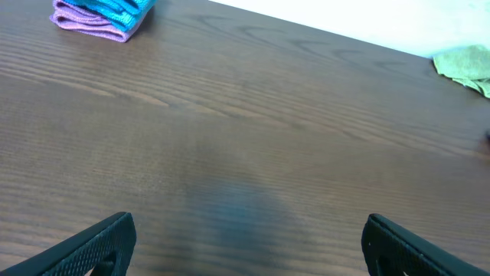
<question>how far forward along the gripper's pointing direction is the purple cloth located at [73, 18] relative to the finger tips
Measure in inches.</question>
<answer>12 in</answer>
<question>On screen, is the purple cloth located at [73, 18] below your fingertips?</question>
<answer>no</answer>
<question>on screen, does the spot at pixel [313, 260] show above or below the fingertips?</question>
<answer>below</answer>
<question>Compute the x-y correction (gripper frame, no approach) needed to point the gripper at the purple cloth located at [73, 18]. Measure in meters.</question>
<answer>0.24 m left, 0.07 m up</answer>
